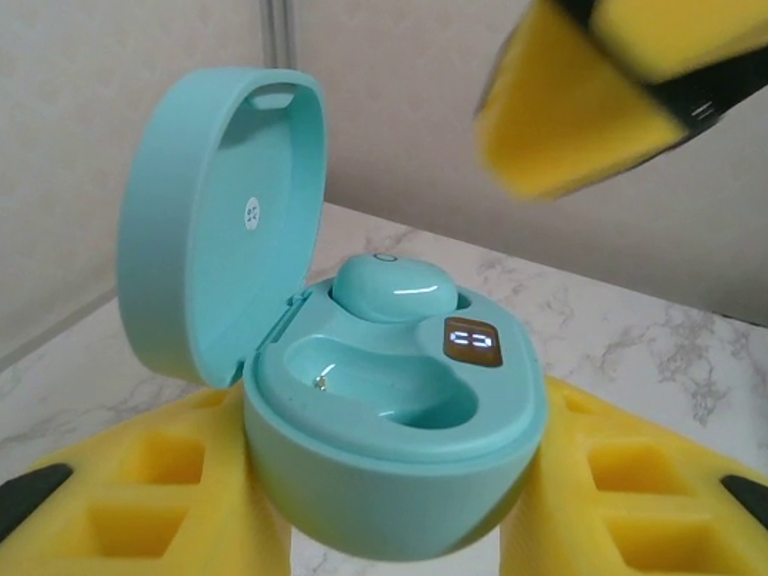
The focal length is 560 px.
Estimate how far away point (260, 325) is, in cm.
8.6
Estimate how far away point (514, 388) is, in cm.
7.0
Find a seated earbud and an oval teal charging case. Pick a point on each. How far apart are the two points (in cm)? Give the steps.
Seated earbud: at (384, 289), depth ≈ 8.8 cm
Oval teal charging case: at (346, 408), depth ≈ 6.2 cm
Difference across the image ≈ 1.2 cm
Depth difference = 8.8 − 6.2 = 2.6 cm
Distance = √(difference across the image² + depth difference²) = √(1.2² + 2.6²) = 2.9 cm
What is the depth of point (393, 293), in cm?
8.8
